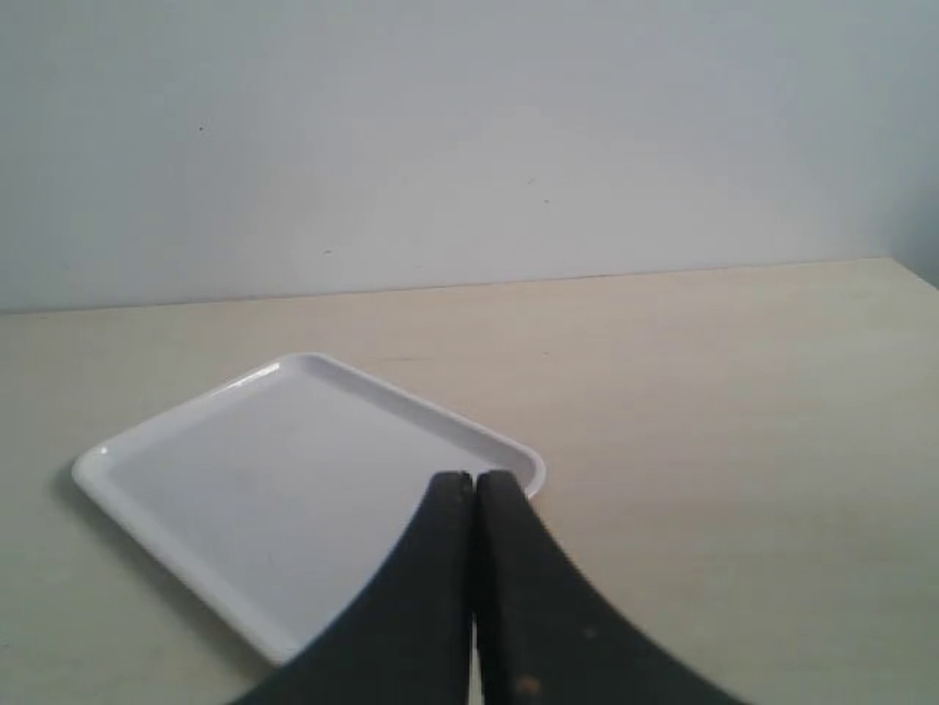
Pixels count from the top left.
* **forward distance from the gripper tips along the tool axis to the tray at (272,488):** 28.7 centimeters.
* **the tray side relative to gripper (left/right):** Left.
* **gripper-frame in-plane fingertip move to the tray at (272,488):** Left by 12.0 centimeters and down by 17.9 centimeters.
